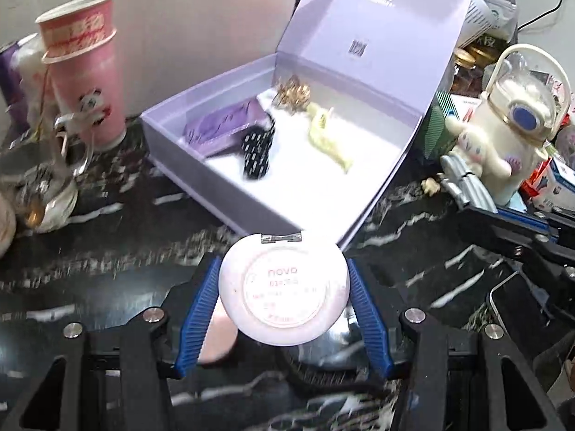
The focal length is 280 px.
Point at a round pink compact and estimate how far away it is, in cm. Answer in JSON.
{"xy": [283, 290], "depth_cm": 10.9}
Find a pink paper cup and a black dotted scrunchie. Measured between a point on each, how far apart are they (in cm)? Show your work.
Pink paper cup: at (88, 83), depth ≈ 22.4 cm
Black dotted scrunchie: at (258, 141), depth ≈ 28.5 cm
Offset in the image plane ≈ 18.1 cm
Depth offset = 28.5 − 22.4 = 6.1 cm
Distance = √(offset in the image plane² + depth offset²) = √(18.1² + 6.1²) = 19.1 cm
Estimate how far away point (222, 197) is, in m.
0.231
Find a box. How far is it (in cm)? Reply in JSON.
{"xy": [373, 28], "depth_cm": 30.7}
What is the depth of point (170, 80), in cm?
33.2
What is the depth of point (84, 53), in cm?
19.9
